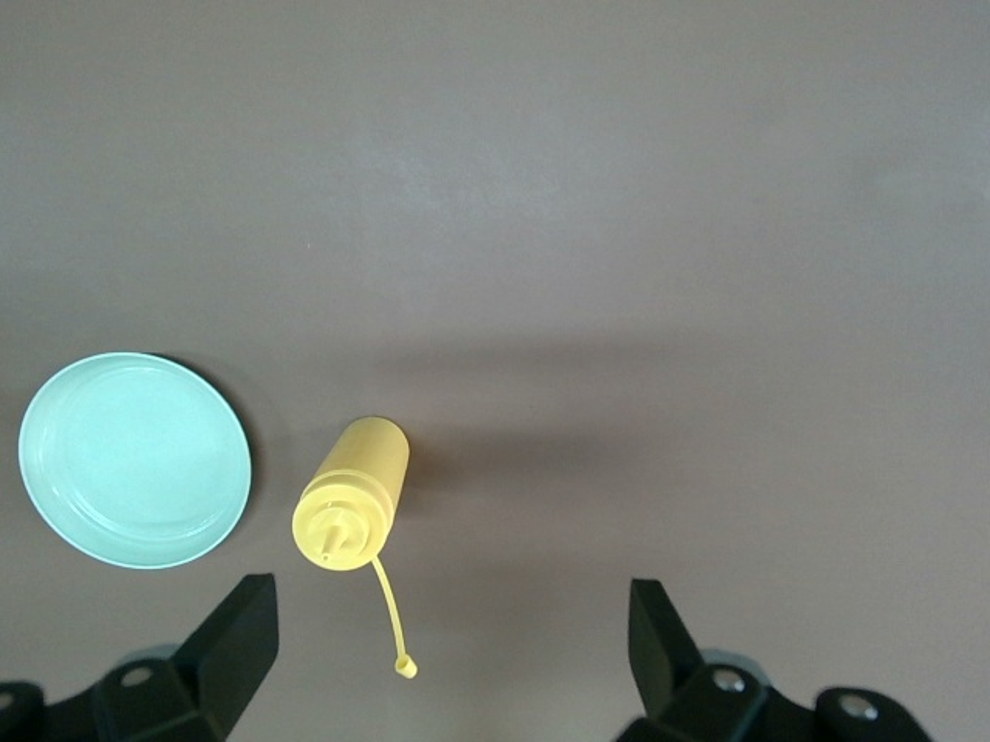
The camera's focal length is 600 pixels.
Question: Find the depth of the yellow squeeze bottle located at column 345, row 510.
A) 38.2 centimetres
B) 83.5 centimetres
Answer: A)

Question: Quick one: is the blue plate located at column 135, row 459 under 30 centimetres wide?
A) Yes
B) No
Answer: A)

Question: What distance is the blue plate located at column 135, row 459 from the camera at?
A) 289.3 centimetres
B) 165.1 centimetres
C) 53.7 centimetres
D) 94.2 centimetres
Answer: C)

